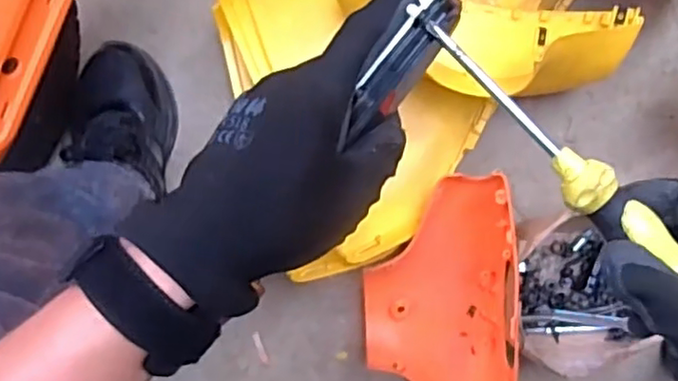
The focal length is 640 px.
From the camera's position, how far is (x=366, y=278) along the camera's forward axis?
0.698 metres

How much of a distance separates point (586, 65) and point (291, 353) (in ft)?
1.518

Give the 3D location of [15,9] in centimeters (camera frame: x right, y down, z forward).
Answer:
(-22.2, -12.6, 50.9)

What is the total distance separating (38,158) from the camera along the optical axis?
741 millimetres

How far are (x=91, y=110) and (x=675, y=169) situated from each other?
2.179 ft

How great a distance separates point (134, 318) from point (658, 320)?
0.217 metres

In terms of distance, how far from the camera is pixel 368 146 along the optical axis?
1.010 feet

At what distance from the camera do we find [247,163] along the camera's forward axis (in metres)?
0.276

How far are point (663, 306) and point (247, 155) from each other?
19.0 centimetres

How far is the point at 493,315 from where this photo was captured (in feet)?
2.301

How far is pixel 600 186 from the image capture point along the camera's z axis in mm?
273

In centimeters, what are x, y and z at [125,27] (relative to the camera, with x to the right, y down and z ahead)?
(-22.6, -17.8, 76.7)

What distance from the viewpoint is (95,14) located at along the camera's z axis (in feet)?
2.513

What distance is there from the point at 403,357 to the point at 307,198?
466 millimetres

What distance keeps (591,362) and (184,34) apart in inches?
23.54

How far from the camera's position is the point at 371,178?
309mm

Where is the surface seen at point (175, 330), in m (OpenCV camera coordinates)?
(-0.062, 0.057, 0.266)

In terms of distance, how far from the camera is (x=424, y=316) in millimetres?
714
